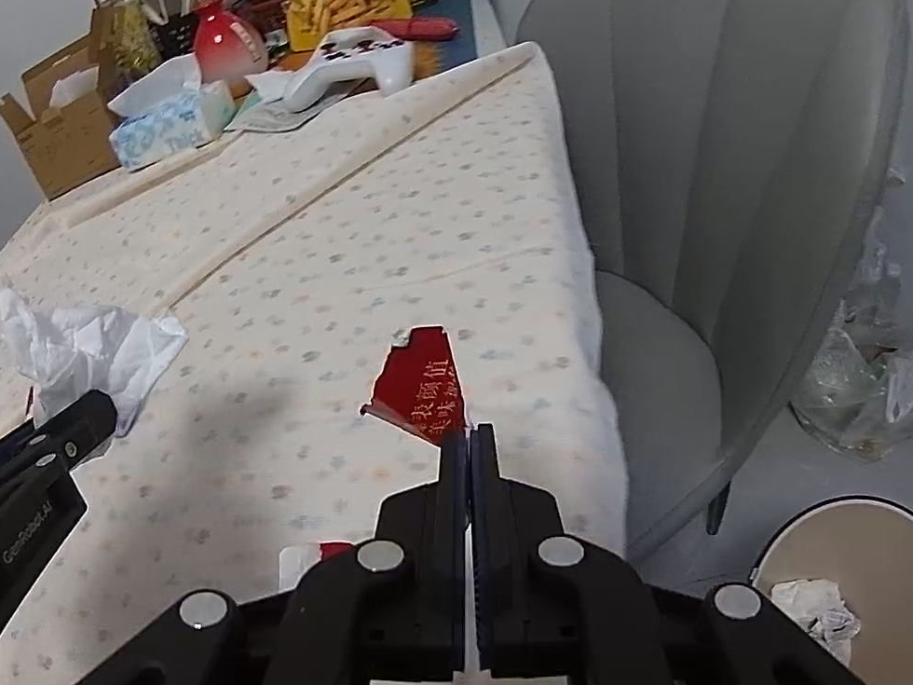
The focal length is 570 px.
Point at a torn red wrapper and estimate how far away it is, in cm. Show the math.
Position in the image: (419, 393)
Edges: (386, 363), (461, 396)
Size in the image = sqrt((461 - 386)**2 + (396 - 363)**2) = 82 px
Physical size ~ 1.9 cm
Depth = focal length * physical size / size in the image = 570 * 1.9 / 82 = 13.2 cm
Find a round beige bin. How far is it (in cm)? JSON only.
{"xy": [890, 566], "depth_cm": 45.2}
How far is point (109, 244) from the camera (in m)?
0.47
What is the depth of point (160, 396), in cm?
32.3
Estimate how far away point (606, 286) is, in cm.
72.8
